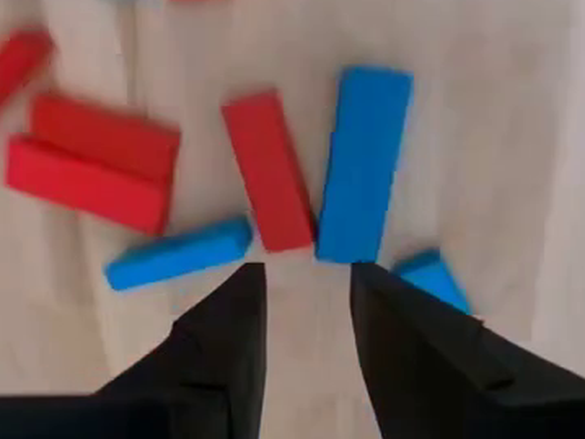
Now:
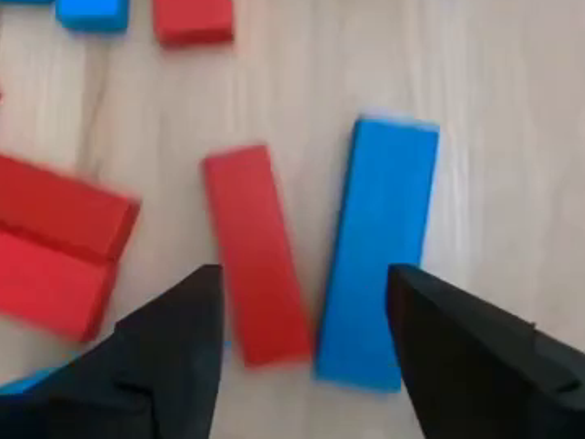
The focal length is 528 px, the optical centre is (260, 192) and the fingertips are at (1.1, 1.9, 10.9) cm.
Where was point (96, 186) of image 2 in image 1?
[147, 123]
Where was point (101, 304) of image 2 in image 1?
[165, 207]
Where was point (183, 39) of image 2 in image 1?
out of view
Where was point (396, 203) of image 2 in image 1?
[375, 138]
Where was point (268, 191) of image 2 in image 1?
[277, 130]
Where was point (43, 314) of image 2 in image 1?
[127, 218]
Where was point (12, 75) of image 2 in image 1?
[60, 25]
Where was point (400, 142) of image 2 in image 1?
[379, 88]
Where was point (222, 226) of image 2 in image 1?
[242, 160]
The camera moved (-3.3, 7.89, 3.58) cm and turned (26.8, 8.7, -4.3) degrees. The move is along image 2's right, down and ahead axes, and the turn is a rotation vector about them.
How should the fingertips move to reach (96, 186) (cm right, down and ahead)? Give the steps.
Match in image 1: (147, 123)
Lens distortion: small
Without the rotation = (147, 123) rotated by (-26.8, -8.7, 4.3) degrees = (47, 368)
Parallax in y = 368 - 186 = 182 px
Pixels from centre = 368 - 192 = 176 px
Depth = (focal length * move down - pixels from centre * move ahead) / parallax = (528 * 7.89 - 176 * 3.58) / 182 = (4165.92 - 630.08) / 182 = 3535.84 / 182 = 19.4 cm
Right of the camera = (x - centre x) * depth / focal length = (96 - 260) * 19.4 / 528 = -6.0 cm
Down from the camera = (y - centre y) * depth / focal length = (186 - 192) * 19.4 / 528 = -0.2 cm
Offset = (right, down, depth) - fingertips = (-6.0, -0.2, 19.4) - (1.1, 1.9, 10.9) = (-7.1, -2.1, 8.5) cm
Between the fingers? no
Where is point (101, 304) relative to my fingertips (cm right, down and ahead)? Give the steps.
Match in image 1: (165, 207)
Lens distortion: small
Without the rotation = (165, 207) rotated by (-26.8, -8.7, 4.3) degrees = (47, 472)
Parallax in y = 472 - 304 = 168 px
Pixels from centre = 472 - 192 = 280 px
Depth = (focal length * move down - pixels from centre * move ahead) / parallax = (528 * 7.89 - 280 * 3.58) / 168 = (4165.92 - 1002.4) / 168 = 3163.52 / 168 = 18.8 cm
Right of the camera = (x - centre x) * depth / focal length = (101 - 260) * 18.8 / 528 = -5.7 cm
Down from the camera = (y - centre y) * depth / focal length = (304 - 192) * 18.8 / 528 = 4.0 cm
Offset = (right, down, depth) - fingertips = (-5.7, 4.0, 18.8) - (1.1, 1.9, 10.9) = (-6.8, 2.1, 7.9) cm
Between the fingers? no
